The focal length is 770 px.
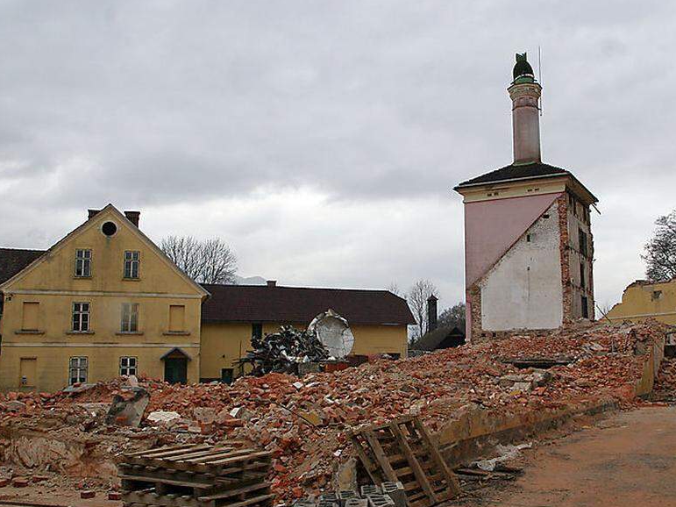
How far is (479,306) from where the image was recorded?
112ft

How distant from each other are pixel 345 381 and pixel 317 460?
848 centimetres

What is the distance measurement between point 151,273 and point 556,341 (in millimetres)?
18966

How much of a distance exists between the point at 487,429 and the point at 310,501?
15.5 ft

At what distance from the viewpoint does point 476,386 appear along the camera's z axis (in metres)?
17.8

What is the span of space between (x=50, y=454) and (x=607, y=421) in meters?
11.0

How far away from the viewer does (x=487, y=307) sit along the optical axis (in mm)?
33999

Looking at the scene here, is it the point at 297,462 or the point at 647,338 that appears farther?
the point at 647,338

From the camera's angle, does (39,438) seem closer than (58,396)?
Yes

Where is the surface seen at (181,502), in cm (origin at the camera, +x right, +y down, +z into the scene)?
(-153, 245, 769)

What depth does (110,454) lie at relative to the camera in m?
13.8

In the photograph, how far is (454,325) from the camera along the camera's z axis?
52958 millimetres

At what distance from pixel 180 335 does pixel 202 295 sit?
7.27ft

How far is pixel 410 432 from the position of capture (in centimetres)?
1075

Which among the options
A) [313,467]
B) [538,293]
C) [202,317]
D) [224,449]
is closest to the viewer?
[224,449]

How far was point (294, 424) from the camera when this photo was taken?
13.3 metres

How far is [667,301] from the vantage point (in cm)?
4347

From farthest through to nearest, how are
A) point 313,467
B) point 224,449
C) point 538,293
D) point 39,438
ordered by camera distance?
point 538,293, point 39,438, point 313,467, point 224,449

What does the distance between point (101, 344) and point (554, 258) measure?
20.4 metres

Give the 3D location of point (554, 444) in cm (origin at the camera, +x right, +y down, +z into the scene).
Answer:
(385, 339, 1341)

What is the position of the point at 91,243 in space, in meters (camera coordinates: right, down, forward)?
(-11.08, -0.46, 35.51)

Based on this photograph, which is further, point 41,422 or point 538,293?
point 538,293

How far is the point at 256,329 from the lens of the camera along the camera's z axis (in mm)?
41292
